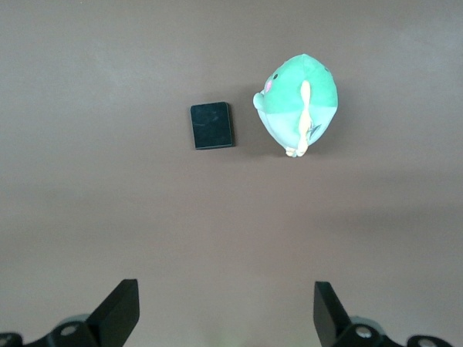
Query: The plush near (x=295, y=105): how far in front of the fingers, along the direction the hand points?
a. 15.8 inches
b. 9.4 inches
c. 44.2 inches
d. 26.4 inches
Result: b
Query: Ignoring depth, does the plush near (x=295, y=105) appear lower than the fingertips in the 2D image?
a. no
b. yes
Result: a
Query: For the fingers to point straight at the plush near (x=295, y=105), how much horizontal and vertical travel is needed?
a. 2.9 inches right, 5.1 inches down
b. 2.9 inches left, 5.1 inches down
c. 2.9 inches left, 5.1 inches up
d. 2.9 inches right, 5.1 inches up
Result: d
